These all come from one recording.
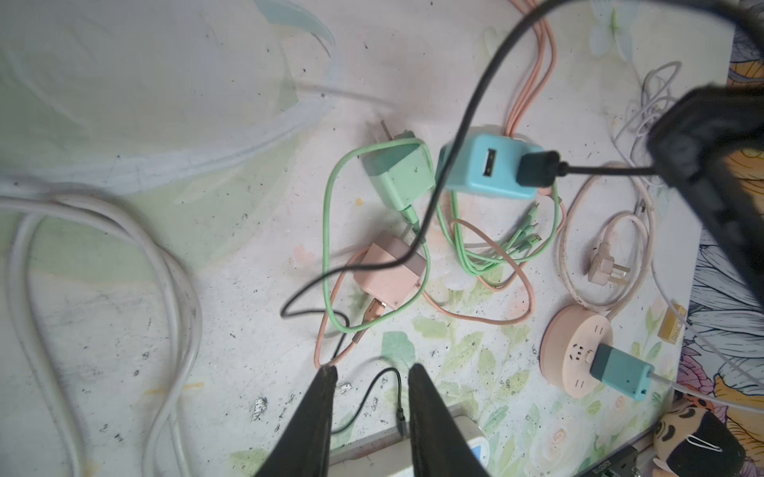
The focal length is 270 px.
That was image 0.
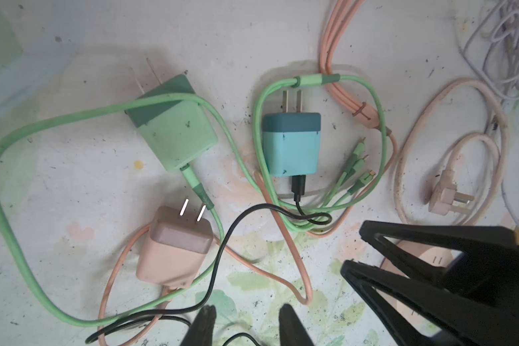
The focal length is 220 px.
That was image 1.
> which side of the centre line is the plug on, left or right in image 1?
left
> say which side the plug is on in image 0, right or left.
right
